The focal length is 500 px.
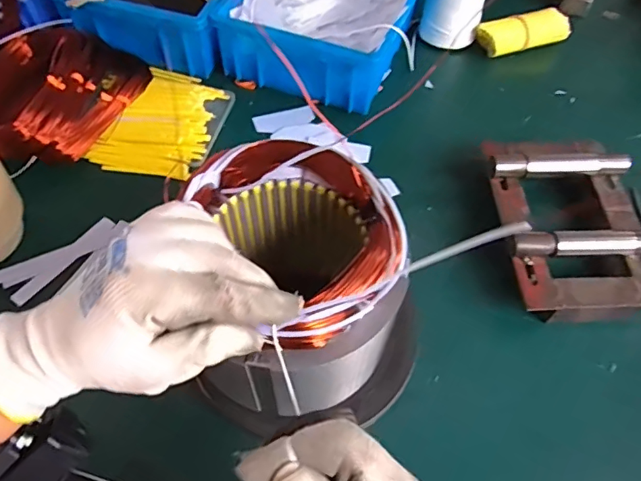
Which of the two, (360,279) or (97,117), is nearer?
(360,279)

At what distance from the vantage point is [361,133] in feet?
1.89

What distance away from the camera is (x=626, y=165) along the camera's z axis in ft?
1.63

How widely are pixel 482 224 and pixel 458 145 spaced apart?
0.12 meters

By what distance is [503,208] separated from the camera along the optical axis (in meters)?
0.49

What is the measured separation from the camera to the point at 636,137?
590mm

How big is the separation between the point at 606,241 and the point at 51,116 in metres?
0.56

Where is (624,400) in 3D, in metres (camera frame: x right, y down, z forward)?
(0.253, 0.133, 0.416)

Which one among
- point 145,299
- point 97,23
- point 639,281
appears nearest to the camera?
point 145,299

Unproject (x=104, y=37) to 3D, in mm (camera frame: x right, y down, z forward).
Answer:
(-269, -253, 632)

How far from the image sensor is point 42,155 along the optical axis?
1.711 feet

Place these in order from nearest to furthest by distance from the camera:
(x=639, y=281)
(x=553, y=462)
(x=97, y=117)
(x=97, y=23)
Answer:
(x=553, y=462) < (x=639, y=281) < (x=97, y=117) < (x=97, y=23)

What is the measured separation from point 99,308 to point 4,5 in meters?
0.54

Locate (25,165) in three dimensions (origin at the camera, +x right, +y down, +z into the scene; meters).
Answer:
(-0.301, -0.077, 0.516)

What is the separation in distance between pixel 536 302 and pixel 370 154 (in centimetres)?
23.4

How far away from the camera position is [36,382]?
26.1 cm

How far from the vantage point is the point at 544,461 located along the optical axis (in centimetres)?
40.3

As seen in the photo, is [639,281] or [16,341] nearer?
[16,341]

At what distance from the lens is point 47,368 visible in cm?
24.9

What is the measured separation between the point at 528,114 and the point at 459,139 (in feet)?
0.33

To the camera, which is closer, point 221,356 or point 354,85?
point 221,356

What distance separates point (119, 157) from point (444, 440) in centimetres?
43.2

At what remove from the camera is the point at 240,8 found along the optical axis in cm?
58.8
